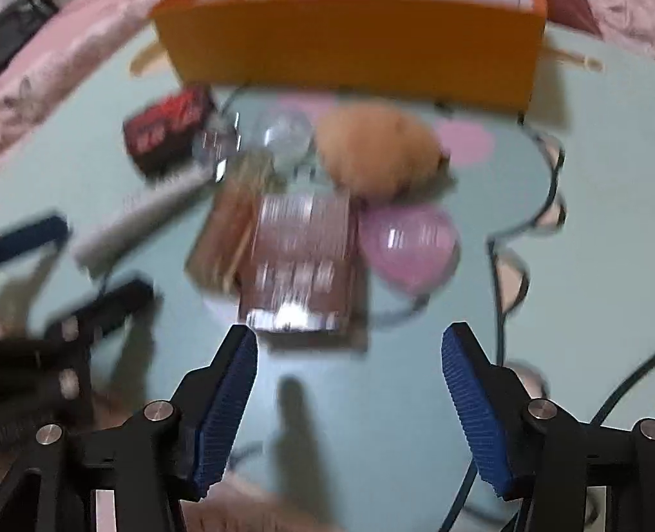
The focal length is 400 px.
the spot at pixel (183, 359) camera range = 6.1 inches.
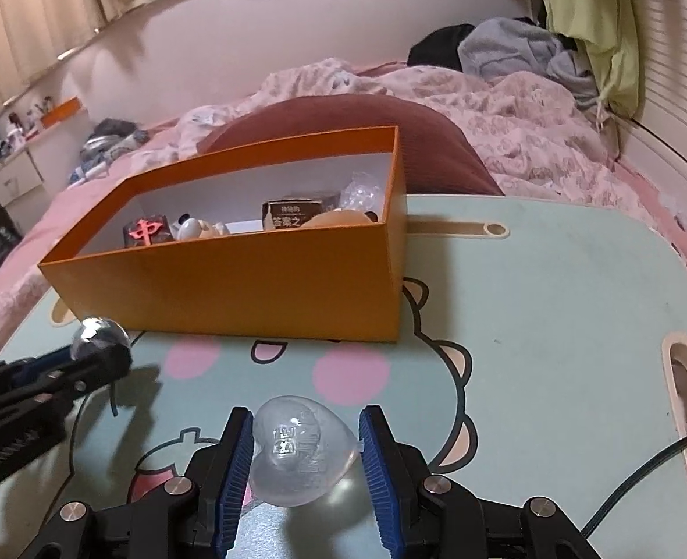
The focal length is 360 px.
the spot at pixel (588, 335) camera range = 6.0 inches.
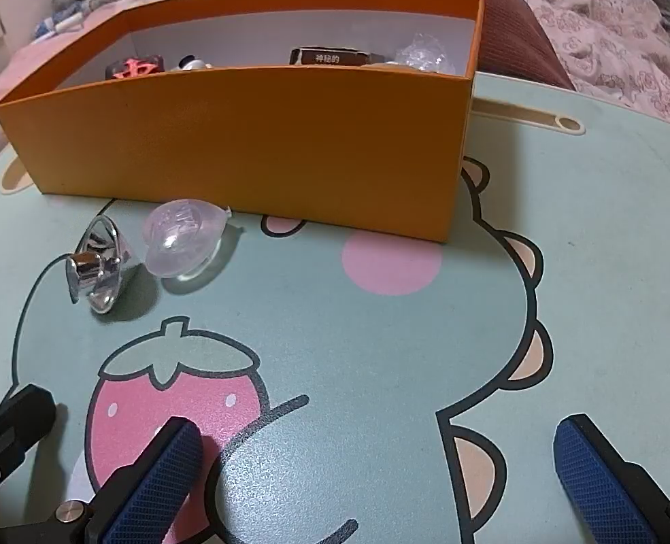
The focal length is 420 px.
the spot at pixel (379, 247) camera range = 6.1 inches.
